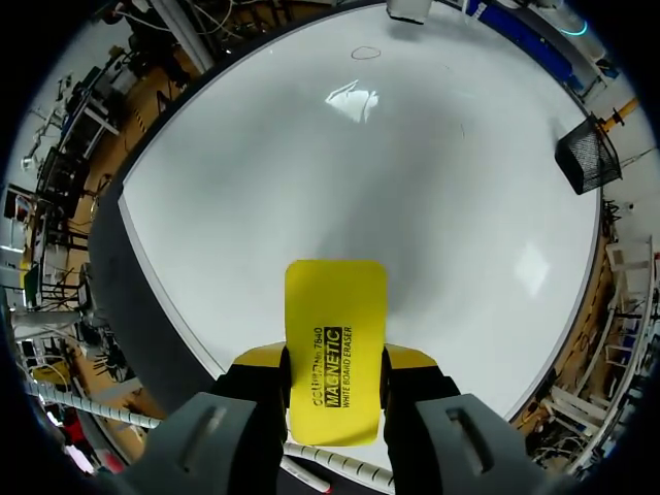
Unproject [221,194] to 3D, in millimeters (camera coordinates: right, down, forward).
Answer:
(-106, -54, 177)

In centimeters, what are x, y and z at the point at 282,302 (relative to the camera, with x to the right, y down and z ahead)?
(-4.1, 3.9, 16.2)

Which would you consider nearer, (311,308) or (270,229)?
(311,308)

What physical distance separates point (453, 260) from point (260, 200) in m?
0.17

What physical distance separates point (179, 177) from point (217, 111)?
0.09 metres

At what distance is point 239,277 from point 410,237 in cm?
14.2

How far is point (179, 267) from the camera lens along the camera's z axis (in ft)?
0.57

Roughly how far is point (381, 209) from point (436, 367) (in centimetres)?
12.3

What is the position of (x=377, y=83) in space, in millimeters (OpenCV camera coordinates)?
(47, -187, 183)

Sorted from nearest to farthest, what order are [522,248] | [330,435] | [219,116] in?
[330,435], [522,248], [219,116]

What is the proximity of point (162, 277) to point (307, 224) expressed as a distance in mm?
166

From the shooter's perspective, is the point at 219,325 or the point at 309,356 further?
the point at 219,325

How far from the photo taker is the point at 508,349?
0.470 ft

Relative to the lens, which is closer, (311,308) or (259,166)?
(311,308)

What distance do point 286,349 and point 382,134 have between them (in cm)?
18.5

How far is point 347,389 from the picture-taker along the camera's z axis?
8.3cm

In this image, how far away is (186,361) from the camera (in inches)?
6.37

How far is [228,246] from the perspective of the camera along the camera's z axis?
0.560ft

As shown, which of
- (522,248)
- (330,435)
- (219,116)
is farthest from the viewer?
(219,116)

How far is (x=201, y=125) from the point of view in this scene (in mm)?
192

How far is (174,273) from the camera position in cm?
17.2

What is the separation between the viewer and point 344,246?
0.16 meters

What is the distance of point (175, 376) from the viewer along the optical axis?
6.31 inches
